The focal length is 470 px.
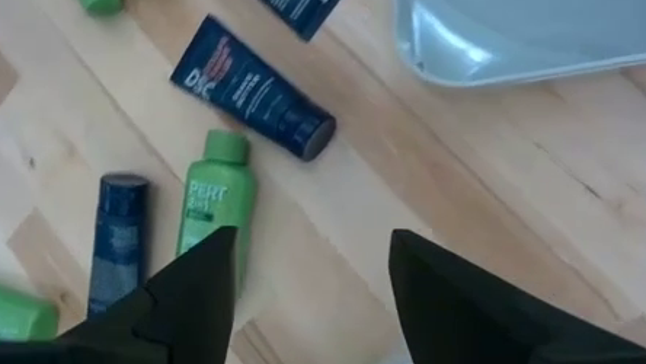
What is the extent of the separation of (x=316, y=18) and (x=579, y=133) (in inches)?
5.59

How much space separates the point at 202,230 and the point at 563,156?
0.18m

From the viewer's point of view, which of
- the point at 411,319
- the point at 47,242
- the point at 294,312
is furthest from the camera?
the point at 47,242

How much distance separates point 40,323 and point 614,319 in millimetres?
320

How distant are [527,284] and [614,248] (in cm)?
4.1

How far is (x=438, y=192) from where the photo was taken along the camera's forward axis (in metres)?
0.25

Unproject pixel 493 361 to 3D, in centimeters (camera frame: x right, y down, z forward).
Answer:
(2.3, 2.5, 6.9)

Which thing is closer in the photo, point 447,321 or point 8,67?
point 447,321

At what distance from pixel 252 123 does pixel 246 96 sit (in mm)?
14

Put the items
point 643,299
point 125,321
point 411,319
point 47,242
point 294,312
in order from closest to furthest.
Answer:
1. point 125,321
2. point 411,319
3. point 643,299
4. point 294,312
5. point 47,242

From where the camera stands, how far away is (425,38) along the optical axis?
0.25 metres

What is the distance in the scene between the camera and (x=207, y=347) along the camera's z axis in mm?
77

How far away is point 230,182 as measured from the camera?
249mm

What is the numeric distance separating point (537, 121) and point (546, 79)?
0.02m

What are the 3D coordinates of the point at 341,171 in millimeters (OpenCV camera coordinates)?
(9, -6, 260)

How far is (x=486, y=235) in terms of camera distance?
9.65 inches

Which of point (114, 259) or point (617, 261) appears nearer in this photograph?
point (617, 261)

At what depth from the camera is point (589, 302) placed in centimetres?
23.6

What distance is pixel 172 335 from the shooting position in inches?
2.37

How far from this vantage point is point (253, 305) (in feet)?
0.90

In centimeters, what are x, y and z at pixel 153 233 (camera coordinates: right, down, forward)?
(-10.5, 3.2, 28.5)

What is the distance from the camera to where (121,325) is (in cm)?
6.1

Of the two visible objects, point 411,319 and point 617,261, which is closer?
point 411,319
